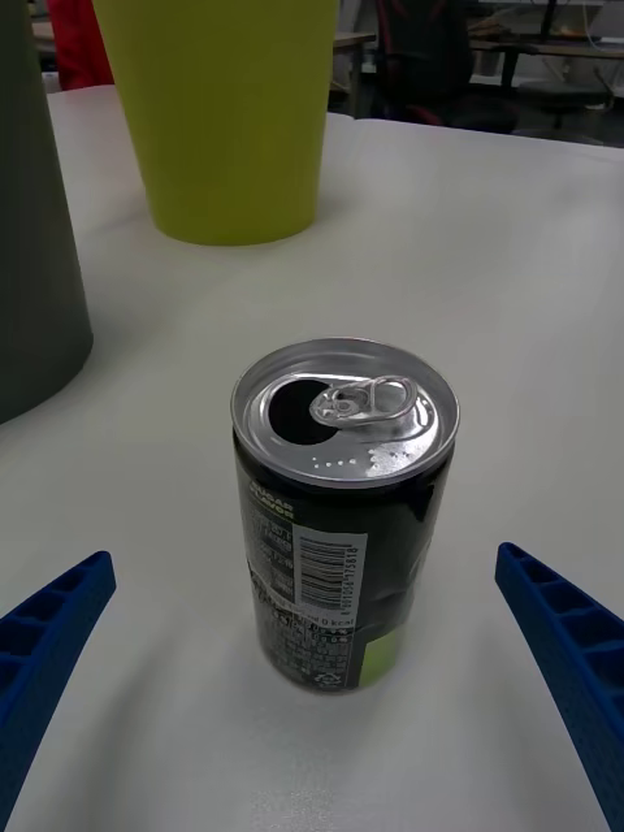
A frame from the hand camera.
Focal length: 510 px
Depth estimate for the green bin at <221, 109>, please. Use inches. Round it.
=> 15 inches
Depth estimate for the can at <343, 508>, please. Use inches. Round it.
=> 4 inches
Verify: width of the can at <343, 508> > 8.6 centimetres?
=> No
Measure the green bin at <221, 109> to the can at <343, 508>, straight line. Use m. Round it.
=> 0.37 metres
